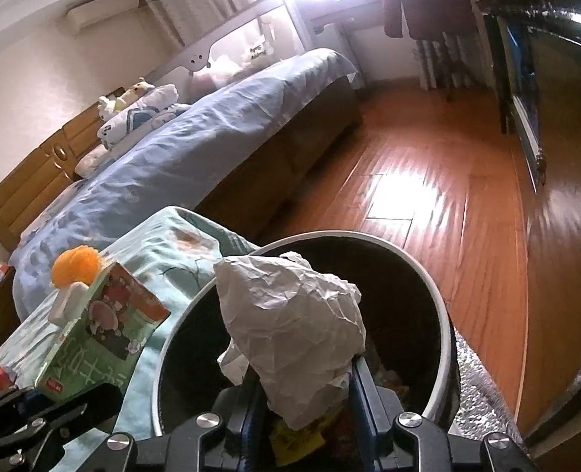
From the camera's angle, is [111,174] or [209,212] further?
[209,212]

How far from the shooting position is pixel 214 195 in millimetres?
903

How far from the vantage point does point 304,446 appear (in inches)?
8.39

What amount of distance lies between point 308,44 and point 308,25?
13.1cm

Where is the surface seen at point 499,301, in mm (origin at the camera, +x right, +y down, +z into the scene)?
(487, 135, 581)

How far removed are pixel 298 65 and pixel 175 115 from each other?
2.816ft

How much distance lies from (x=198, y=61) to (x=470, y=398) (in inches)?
96.21

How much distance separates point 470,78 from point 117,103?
2.34 m

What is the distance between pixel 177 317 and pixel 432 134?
1.44 meters

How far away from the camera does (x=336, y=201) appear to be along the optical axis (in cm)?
116.8

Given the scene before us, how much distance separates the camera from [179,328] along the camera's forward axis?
0.738ft

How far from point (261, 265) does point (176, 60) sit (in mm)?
2563

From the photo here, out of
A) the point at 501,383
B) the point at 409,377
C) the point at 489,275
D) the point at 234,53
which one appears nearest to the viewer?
the point at 409,377

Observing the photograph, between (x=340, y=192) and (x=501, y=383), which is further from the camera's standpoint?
(x=340, y=192)

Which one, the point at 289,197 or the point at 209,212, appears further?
the point at 289,197

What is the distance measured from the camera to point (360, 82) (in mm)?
2162

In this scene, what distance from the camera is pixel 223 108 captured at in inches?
37.41

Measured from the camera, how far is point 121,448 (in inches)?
2.19

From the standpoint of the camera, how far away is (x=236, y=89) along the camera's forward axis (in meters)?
1.04

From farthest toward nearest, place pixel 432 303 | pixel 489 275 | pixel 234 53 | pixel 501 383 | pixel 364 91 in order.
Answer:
pixel 364 91 > pixel 234 53 > pixel 489 275 > pixel 501 383 > pixel 432 303

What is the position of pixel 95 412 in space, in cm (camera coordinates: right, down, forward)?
(-9.2, 7.6, 10.2)

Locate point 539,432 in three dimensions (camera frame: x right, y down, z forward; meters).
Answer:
(0.266, 0.194, 0.189)

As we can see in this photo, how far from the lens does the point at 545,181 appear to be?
0.31m
